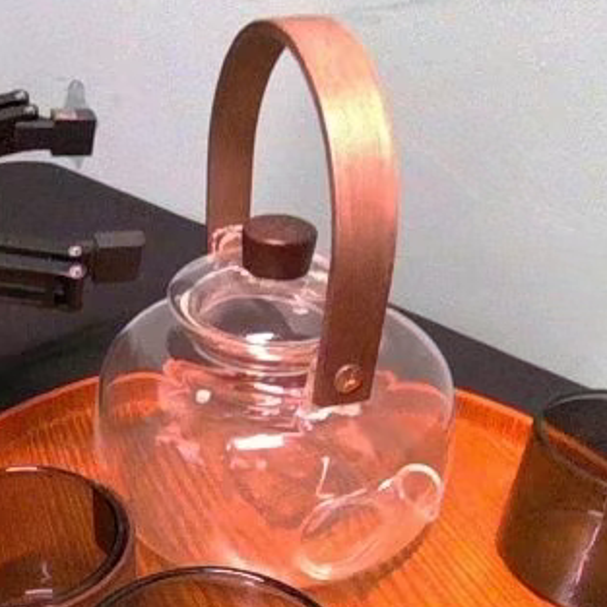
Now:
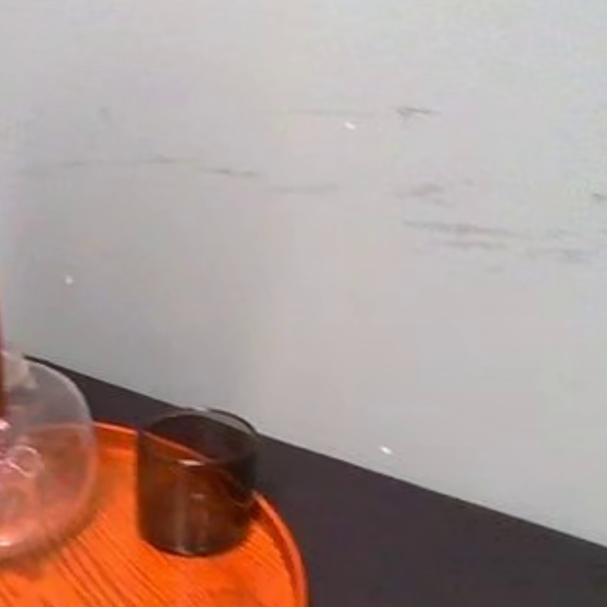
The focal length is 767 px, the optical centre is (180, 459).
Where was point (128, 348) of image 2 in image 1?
[441, 265]
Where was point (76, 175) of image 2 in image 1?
[406, 19]
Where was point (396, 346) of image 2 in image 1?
out of view
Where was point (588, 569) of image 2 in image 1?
out of view
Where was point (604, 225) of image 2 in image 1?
out of view
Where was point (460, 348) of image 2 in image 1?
out of view
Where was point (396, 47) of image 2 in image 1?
out of view
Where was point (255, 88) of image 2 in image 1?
out of view
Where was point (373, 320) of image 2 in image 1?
out of view
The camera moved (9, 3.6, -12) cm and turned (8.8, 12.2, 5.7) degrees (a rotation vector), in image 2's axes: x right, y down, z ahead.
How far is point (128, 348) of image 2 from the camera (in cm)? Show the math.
Match in image 1: (441, 265)
Lens distortion: small
Corrected for the turn = (441, 265) rotated by (-8.8, -12.2, -5.7) degrees = (251, 377)
Shift in x = 251 - 128 = 123 px
Pixels from centre = 251 - 180 = 71 px
Depth = (focal length * move right - pixels from centre * move ahead) / shift = (767 * 9 - 71 * (-12)) / 123 = (6903 - (-852)) / 123 = 7755 / 123 = 63.0 cm
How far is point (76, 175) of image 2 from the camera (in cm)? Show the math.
Match in image 1: (406, 19)
Lens distortion: too large to triangulate
Depth by eye: about 59.7 cm
